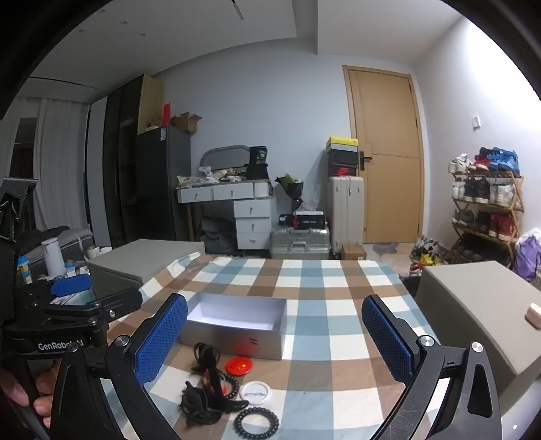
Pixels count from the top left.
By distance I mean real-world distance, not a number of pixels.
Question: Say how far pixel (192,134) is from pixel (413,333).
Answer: 106.3in

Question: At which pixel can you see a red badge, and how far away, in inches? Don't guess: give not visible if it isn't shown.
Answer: (239,365), 10.6in

